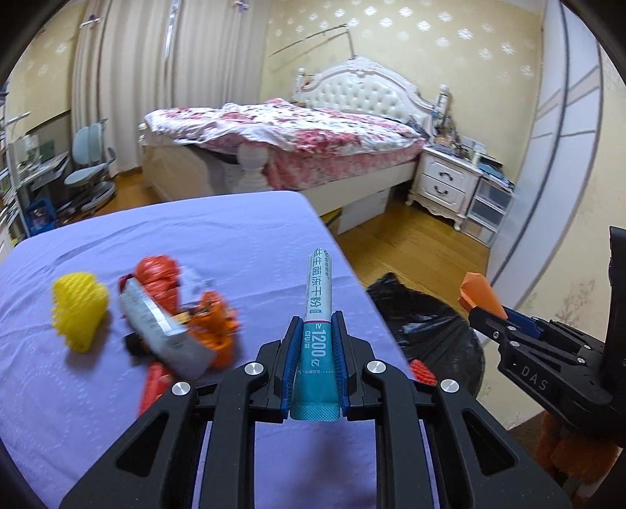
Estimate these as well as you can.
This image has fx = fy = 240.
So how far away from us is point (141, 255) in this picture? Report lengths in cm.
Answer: 26.2 centimetres
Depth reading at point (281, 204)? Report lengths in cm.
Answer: 39.4 centimetres
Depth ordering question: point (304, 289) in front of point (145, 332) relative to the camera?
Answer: no
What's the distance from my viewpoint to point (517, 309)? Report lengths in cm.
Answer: 61.3 centimetres
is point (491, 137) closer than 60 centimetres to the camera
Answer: no
